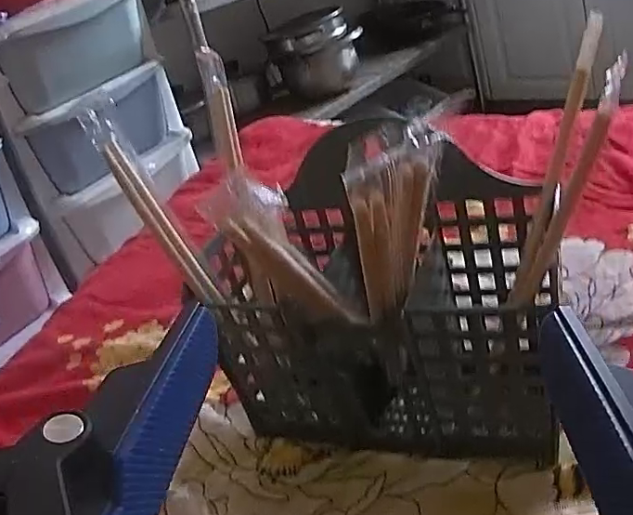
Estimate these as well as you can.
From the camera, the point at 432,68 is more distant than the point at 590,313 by 1616 millimeters.
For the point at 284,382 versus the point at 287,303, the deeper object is the point at 284,382.
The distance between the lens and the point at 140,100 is 1015 millimeters.
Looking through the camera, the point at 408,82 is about 1716 millimeters away.
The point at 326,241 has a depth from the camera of 314 millimeters.
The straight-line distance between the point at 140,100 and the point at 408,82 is 976 millimeters.
